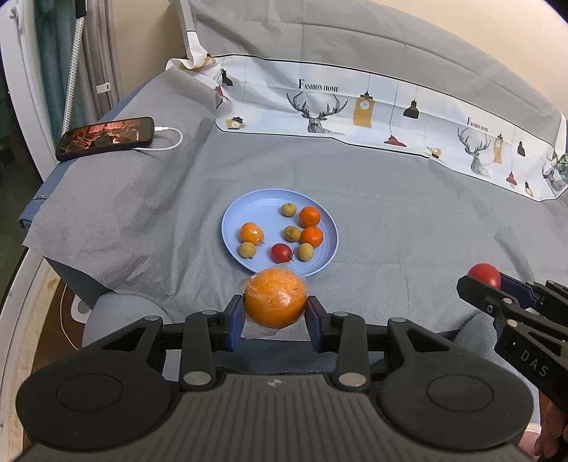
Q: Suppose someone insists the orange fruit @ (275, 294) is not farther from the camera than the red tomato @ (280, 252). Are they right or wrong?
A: right
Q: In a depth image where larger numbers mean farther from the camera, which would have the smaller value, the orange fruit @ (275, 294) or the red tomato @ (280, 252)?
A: the orange fruit
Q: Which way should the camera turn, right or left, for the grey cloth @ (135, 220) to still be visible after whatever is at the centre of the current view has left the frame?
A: left
